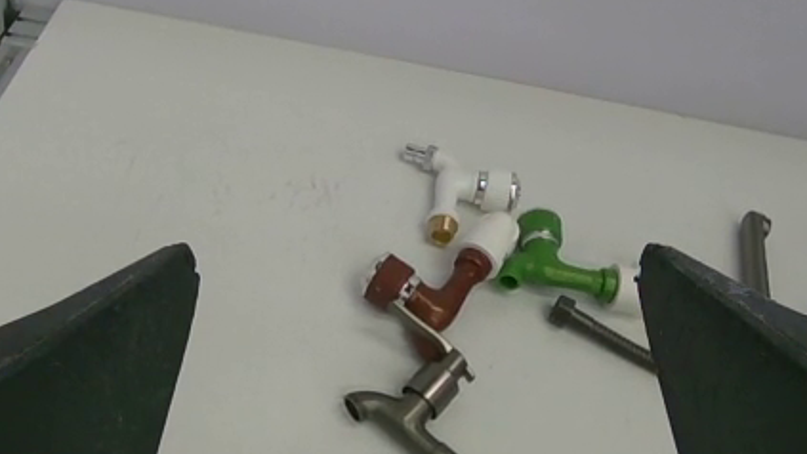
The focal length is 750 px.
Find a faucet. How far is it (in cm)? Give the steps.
Position in the image: (405, 414)
Edge pixels: (405, 449), (468, 367)
Apparent span = sqrt((468 - 405)^2 + (449 - 367)^2) = 103 px
Physical span: about 6.8 cm
Depth = focal length * physical span / apparent span = 750 * 6.8 / 103 = 49.5 cm
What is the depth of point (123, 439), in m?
0.116
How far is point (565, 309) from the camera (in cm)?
56.8
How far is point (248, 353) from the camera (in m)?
0.490
